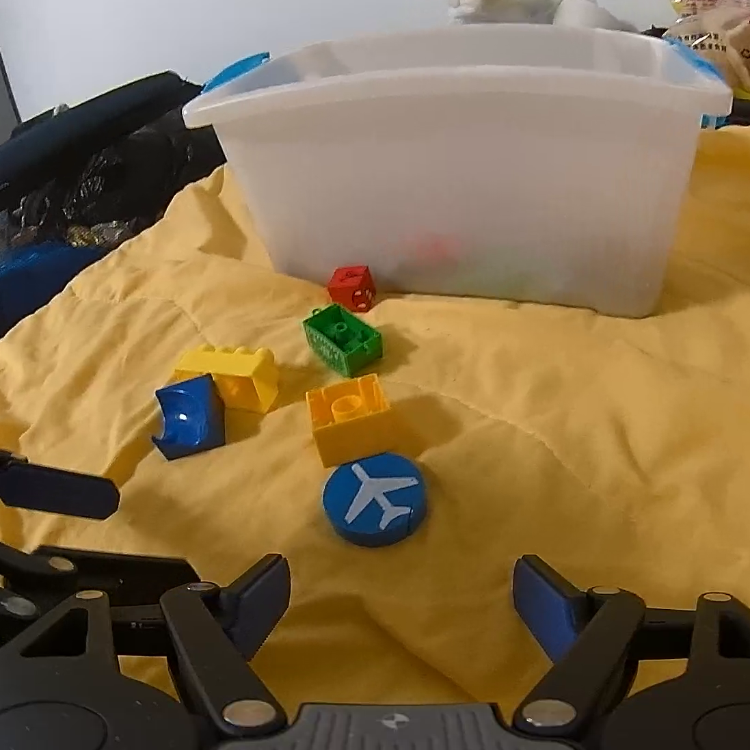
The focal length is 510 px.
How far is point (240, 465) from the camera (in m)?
0.219
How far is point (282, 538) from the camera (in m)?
0.191
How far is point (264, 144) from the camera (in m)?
0.222
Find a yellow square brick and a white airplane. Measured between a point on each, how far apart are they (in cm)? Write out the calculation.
Yellow square brick: at (349, 418), depth ~ 19.9 cm
White airplane: at (367, 489), depth ~ 19.2 cm
Difference in the image plane ~ 2.8 cm
Depth difference = 19.9 - 19.2 = 0.7 cm
Straight-line distance = sqrt(difference in the image plane**2 + depth difference**2) = sqrt(2.8**2 + 0.7**2) = 2.9 cm
